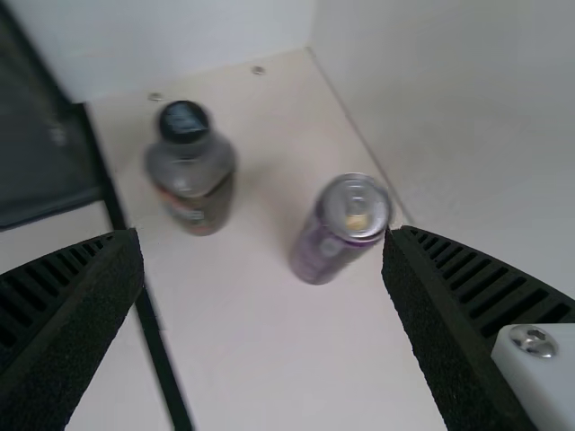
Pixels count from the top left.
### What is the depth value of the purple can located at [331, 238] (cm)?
about 24.9 cm

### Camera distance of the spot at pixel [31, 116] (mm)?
about 260 mm

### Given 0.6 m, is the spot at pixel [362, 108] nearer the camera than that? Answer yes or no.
yes

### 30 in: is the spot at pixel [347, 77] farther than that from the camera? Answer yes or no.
no

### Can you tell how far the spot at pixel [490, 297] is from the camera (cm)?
about 7.7 cm

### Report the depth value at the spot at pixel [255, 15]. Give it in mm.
about 417 mm

